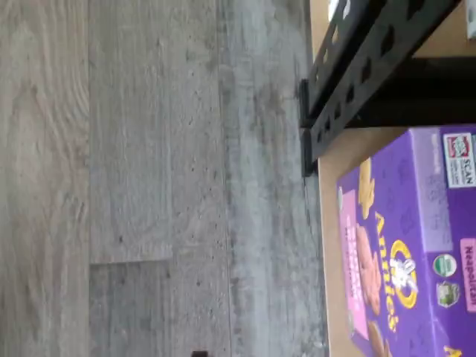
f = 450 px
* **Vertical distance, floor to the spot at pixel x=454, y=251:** 27.3 cm.
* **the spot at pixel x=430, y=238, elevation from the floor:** 27.1 cm.
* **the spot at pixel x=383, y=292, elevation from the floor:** 20.4 cm.
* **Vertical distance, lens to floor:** 47.4 cm.
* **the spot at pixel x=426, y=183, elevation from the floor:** 27.2 cm.
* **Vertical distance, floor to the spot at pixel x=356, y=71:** 21.4 cm.
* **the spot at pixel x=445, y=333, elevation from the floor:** 27.2 cm.
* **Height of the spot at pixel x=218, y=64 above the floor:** 0.0 cm.
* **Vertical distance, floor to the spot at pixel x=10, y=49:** 0.0 cm.
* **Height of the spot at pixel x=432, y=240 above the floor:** 27.1 cm.
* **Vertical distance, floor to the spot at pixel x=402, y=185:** 25.4 cm.
